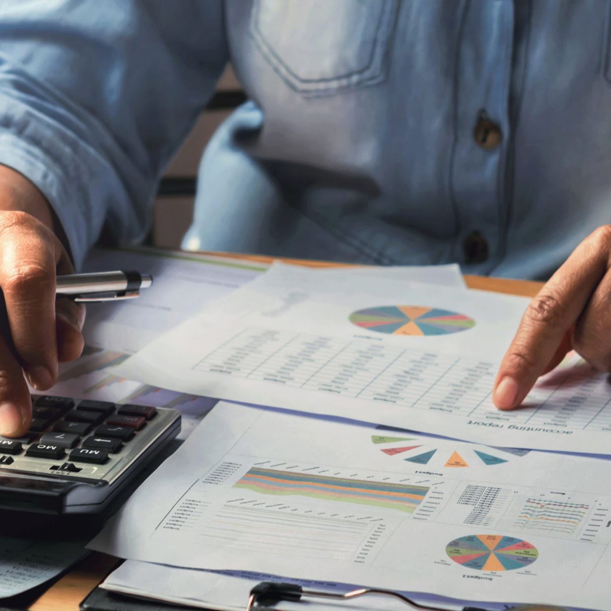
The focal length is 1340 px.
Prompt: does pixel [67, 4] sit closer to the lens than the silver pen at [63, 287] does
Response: No.

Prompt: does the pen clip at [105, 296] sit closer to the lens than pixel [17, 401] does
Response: No.

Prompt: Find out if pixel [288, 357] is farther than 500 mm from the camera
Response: Yes.

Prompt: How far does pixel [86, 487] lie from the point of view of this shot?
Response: Approximately 562 mm.

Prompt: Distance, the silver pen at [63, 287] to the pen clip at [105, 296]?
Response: Approximately 34 mm.

